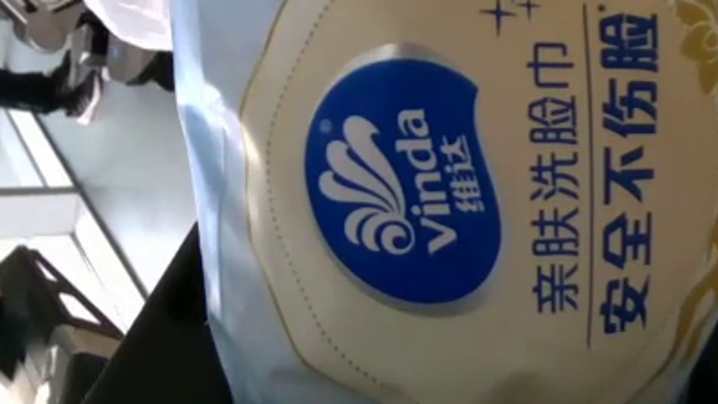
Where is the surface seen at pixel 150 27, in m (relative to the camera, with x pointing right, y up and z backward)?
(-0.094, 0.079, -0.267)

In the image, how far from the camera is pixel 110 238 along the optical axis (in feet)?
8.467

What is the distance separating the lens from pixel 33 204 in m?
2.855

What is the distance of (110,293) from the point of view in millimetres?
2540

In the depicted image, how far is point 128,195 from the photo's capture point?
240.0 cm

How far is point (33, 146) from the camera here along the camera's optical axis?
325.4 centimetres

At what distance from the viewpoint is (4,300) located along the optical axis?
0.670 metres

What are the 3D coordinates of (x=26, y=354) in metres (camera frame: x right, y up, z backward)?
(-0.345, -0.158, -0.633)

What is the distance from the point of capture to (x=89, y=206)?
278.9 cm

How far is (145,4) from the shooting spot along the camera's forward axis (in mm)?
260

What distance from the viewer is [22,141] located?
333.6 centimetres
